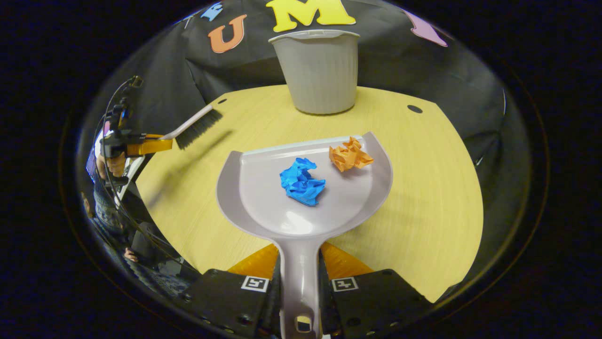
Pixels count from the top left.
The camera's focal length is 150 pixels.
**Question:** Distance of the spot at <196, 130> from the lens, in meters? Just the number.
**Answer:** 0.284

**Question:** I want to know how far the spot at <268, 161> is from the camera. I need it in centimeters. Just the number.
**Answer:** 23.2

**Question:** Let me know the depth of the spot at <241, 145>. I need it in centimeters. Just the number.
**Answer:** 33.9

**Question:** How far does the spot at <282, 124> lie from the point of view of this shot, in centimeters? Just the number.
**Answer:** 36.2

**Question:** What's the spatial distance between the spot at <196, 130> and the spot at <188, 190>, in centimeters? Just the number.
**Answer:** 16.2

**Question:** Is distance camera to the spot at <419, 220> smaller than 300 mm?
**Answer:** Yes

